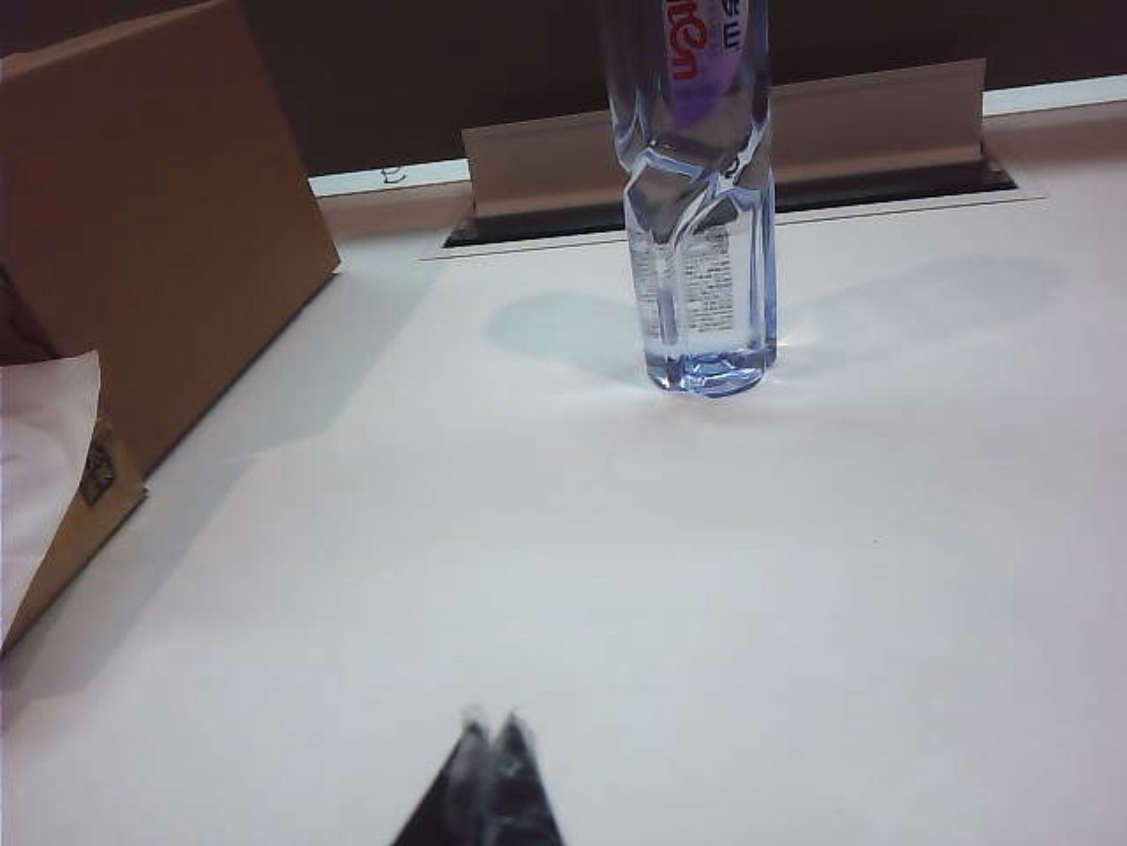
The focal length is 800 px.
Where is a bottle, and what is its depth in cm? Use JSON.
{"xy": [687, 60], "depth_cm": 28.0}
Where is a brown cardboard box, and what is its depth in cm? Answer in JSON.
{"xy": [166, 242], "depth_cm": 40.2}
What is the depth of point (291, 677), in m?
0.273
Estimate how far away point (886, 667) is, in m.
0.236
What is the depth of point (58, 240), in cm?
34.1
